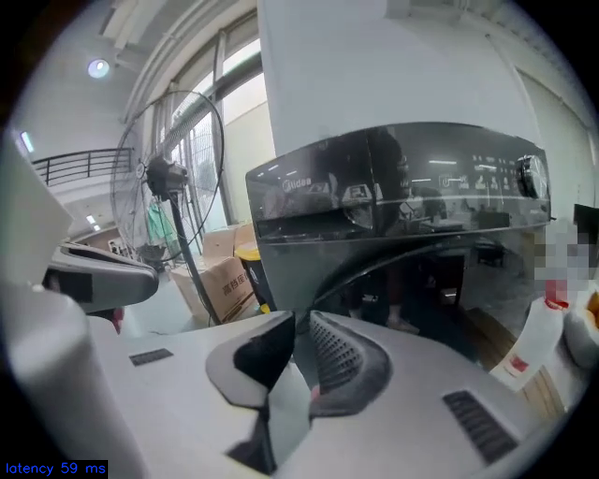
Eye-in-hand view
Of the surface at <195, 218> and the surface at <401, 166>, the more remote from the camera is the surface at <195, 218>.
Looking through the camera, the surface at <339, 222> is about 19 centimetres away.
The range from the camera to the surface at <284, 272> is 26 centimetres.
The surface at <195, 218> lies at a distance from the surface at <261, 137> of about 172 centimetres.
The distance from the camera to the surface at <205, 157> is 163 centimetres.
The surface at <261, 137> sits 131 centimetres from the camera.
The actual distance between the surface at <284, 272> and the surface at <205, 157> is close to 230 centimetres.
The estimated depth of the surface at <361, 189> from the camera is 17 centimetres.
